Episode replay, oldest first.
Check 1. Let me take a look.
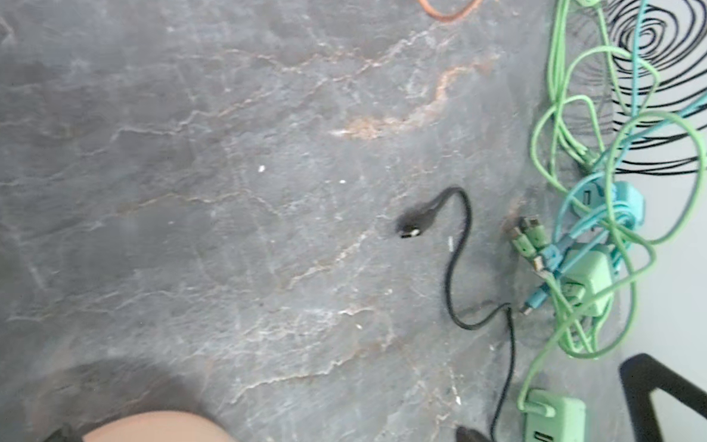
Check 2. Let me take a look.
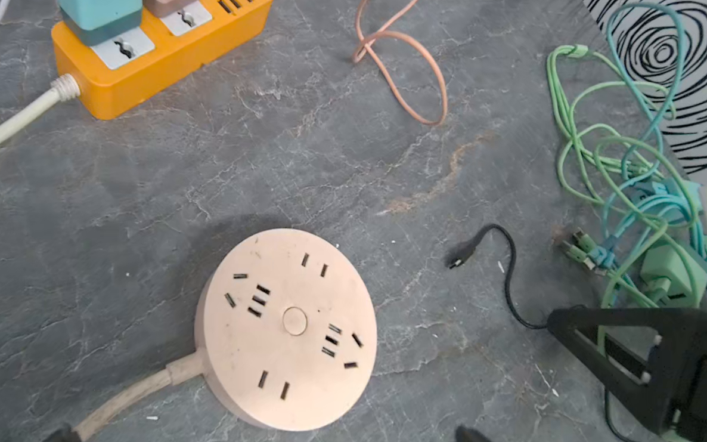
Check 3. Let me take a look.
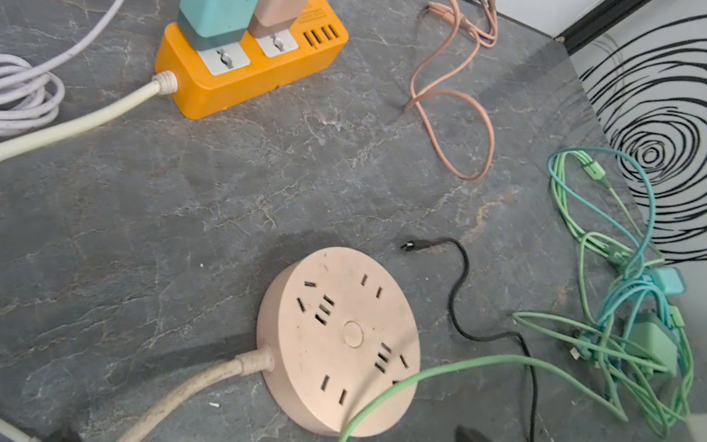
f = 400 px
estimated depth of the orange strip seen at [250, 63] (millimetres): 262
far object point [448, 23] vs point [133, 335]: point [448, 23]
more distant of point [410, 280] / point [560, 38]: point [560, 38]
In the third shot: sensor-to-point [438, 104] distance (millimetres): 441
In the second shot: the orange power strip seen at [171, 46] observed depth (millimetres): 234
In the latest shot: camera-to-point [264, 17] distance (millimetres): 258
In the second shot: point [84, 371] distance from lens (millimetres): 177
